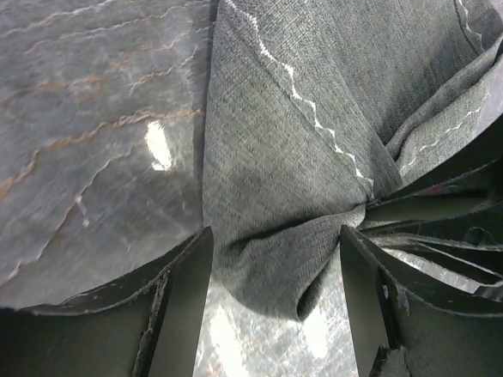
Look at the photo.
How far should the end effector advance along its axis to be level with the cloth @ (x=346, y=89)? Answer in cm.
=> 7.7 cm.
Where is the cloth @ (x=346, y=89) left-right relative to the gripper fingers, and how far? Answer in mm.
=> 38 mm to the right or so.
